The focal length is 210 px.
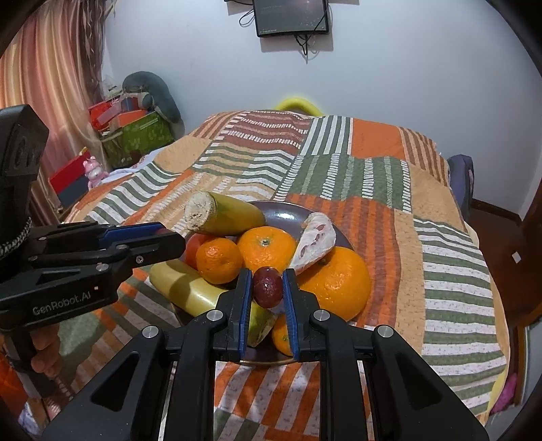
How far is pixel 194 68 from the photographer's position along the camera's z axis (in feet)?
3.537

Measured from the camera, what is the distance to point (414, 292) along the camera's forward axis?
16.8 centimetres

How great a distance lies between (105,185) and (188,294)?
0.407 metres

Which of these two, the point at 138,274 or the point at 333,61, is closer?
the point at 138,274

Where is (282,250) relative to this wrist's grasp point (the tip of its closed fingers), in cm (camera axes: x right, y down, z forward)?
(1.3, -1.5, 4.7)

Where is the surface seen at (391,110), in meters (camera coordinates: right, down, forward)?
(0.727, -0.652, 0.907)

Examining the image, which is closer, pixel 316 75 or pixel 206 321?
pixel 206 321

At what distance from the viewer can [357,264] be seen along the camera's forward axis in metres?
0.146

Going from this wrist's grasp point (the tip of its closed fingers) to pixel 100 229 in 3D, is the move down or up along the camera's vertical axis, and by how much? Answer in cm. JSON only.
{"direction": "up", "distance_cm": 3.3}

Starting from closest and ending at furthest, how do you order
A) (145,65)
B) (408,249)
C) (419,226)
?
1. (408,249)
2. (419,226)
3. (145,65)

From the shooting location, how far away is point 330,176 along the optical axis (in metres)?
0.327

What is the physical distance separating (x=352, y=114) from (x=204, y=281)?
1.237m

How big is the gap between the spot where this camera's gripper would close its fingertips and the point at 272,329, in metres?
0.044

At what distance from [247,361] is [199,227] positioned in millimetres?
109

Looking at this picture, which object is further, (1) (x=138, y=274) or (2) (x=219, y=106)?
(2) (x=219, y=106)

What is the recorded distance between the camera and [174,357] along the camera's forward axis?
0.061 m

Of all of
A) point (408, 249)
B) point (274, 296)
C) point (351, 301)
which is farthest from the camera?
point (408, 249)

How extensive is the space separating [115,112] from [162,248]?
1.617 meters

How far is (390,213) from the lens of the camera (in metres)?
0.257

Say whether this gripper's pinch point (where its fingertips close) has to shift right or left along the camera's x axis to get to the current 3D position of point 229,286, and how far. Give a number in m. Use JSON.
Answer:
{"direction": "left", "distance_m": 0.030}

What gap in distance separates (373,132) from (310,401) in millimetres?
482

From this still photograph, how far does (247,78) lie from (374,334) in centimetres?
138.2

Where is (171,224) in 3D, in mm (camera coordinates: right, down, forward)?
(-133, -1, 277)

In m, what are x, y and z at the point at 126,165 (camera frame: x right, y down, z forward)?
(-1.032, -0.439, 1.269)

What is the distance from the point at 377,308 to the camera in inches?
6.52

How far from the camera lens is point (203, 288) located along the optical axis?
6.15 inches

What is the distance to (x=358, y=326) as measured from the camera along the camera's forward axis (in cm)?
15.7
